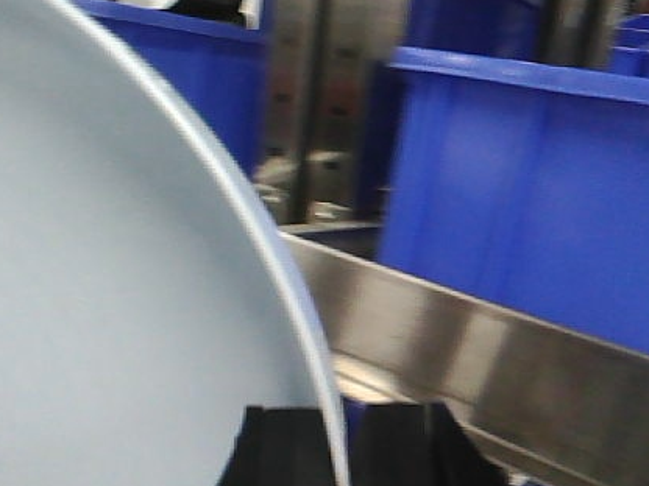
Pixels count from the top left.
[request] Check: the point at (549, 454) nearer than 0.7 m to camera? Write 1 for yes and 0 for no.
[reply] 1
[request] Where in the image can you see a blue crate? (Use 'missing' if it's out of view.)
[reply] (590, 197)
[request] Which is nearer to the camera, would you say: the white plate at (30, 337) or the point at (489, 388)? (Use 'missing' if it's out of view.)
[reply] The white plate at (30, 337)
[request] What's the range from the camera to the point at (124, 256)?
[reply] 0.144 m
